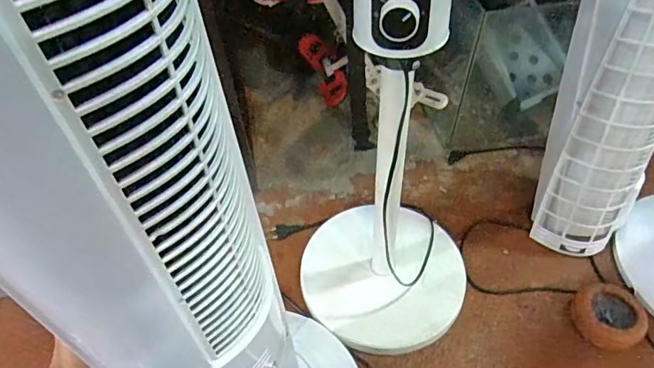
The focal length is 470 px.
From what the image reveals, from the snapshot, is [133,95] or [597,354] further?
[597,354]

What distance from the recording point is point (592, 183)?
783 mm

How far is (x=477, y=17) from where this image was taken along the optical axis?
100.1cm

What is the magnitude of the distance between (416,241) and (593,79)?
38.7 centimetres

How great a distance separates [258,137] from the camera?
43.47 inches

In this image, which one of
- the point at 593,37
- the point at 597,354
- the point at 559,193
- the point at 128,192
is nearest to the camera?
the point at 128,192

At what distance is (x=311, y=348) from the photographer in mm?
731

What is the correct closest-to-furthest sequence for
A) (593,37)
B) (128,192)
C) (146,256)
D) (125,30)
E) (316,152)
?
(125,30)
(128,192)
(146,256)
(593,37)
(316,152)

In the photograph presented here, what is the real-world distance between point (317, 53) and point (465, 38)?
0.333m

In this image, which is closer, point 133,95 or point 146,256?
point 133,95

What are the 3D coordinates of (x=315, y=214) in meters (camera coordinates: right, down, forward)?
(-0.023, 0.064, 0.969)

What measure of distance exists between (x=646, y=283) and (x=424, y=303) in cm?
38.4

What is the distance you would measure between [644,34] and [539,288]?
439mm

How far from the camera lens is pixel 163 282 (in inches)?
10.15

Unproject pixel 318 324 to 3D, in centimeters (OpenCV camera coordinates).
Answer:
(-1.4, 23.4, 77.9)

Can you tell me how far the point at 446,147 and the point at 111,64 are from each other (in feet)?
3.150

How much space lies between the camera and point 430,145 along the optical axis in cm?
106.2

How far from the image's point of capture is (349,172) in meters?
1.034

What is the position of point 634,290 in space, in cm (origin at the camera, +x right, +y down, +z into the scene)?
(52.4, 18.1, 79.8)

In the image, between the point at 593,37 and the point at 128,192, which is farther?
the point at 593,37

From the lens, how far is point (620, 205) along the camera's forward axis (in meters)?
0.810

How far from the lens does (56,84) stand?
0.160 m

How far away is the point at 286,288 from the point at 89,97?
0.714 meters
